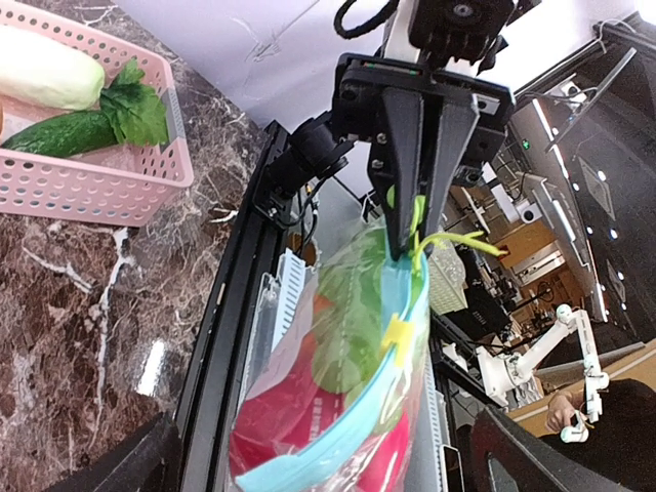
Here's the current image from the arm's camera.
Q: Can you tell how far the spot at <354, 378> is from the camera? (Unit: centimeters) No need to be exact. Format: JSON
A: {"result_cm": 10}
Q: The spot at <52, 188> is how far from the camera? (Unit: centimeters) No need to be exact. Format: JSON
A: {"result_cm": 21}
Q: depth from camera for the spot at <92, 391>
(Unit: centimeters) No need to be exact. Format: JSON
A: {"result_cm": 21}
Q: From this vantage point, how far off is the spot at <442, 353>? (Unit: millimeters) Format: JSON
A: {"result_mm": 701}
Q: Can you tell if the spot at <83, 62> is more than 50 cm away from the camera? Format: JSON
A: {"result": false}
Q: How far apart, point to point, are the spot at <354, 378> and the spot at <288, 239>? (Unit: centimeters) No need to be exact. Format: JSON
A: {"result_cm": 44}
